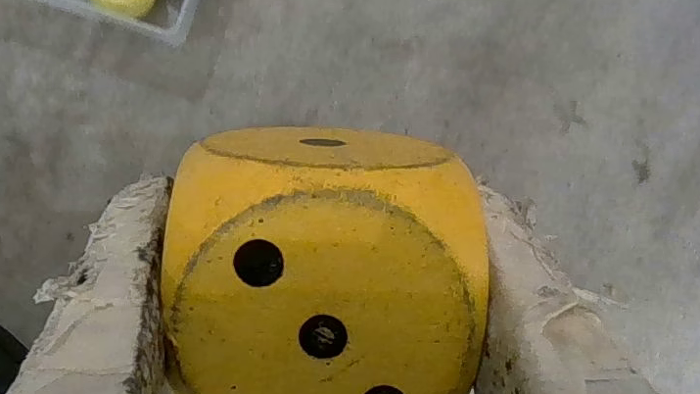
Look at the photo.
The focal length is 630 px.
please estimate depth for the spot at x=434, y=11
A rough figure will do.
Answer: 0.63 m.
What's the range from the camera to the spot at x=673, y=282? A rough figure will do.
Answer: 0.64 m.
How far is the spot at x=328, y=52 from where the picture was taken? A rough figure will do.
Answer: 0.62 m.
Say the depth of the spot at x=651, y=16. A rough figure will do.
Answer: 0.65 m.
Depth to the spot at x=106, y=121, please. A rough figure will do.
Answer: 0.59 m.
Q: distance between the spot at x=651, y=16 and the spot at x=106, y=121? A rough figure will do.
Answer: 0.53 m.
Determine the distance from the spot at x=328, y=52 to the spot at x=673, y=282. A rough figure will do.
Answer: 0.39 m.
